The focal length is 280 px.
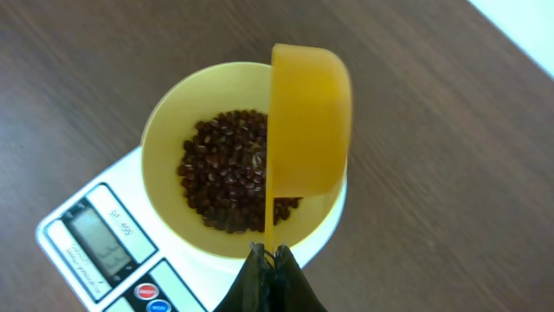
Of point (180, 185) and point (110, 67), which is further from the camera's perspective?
point (110, 67)

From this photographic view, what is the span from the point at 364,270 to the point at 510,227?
0.152 meters

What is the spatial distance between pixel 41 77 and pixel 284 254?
0.942ft

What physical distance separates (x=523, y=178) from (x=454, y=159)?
7.5 cm

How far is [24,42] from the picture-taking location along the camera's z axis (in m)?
0.257

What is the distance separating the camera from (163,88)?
0.854 ft

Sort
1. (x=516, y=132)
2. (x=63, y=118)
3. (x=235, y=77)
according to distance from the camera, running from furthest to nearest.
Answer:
(x=516, y=132) → (x=63, y=118) → (x=235, y=77)

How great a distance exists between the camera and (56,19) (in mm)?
266

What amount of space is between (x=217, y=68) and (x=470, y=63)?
291mm

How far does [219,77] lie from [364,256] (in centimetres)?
18.7

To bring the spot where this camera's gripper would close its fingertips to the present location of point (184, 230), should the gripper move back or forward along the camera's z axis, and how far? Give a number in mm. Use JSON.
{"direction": "forward", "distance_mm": 61}

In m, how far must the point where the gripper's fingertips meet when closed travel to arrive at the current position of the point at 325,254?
0.156

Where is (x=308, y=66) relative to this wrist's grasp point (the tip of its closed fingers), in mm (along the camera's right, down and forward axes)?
(13, -68, 11)

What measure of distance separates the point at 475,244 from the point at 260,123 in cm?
22.5

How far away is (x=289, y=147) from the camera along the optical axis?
101 mm

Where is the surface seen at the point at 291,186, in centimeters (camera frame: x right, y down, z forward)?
(0.6, 1.1, 10.4)

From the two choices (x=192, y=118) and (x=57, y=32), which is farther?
(x=57, y=32)

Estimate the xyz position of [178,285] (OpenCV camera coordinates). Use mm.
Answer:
(-68, 92, 198)

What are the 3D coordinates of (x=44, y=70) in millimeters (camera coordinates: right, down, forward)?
(-208, -77, 252)

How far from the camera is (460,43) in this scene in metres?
0.316

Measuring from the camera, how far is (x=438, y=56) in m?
0.307

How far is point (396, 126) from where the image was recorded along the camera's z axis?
27.8 centimetres

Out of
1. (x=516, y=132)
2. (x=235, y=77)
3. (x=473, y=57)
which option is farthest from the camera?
(x=473, y=57)

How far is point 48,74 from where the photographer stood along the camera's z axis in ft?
0.824

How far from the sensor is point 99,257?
20.1cm

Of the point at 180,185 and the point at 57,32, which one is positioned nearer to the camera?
the point at 180,185

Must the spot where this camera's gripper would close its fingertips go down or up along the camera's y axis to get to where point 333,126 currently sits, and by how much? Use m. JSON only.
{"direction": "up", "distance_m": 0.045}
